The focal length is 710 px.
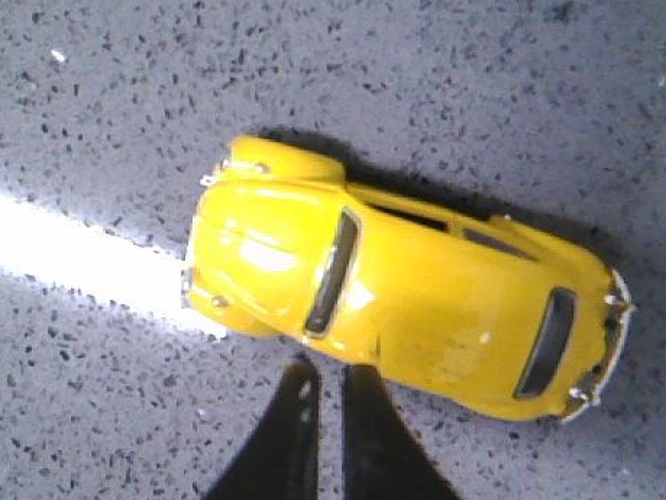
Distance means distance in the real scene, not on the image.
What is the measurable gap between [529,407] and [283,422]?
0.300 ft

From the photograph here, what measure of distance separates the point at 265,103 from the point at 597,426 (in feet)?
0.406

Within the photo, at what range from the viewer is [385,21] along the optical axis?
183 mm

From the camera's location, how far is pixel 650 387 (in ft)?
0.630

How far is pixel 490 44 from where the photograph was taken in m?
0.183

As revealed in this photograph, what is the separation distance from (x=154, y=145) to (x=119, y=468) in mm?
90

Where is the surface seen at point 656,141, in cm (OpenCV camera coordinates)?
(8.3, -2.8, 18.4)

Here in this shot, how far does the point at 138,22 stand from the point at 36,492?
13.2 centimetres

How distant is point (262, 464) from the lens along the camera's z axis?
8.4 centimetres

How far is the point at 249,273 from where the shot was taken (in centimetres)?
16.7

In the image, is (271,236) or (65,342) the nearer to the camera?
(271,236)

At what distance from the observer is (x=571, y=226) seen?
18.8 centimetres

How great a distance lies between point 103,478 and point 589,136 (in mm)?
161

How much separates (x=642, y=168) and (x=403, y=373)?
8.5 centimetres

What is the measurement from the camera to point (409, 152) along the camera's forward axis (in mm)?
187

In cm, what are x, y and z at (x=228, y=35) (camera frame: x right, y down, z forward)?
(-2.8, -5.7, 18.5)

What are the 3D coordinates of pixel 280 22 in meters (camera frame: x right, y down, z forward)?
(-0.014, -0.060, 0.184)

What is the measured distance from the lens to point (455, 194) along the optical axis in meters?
0.189

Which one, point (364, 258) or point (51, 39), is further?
point (51, 39)

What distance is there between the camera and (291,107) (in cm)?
18.7
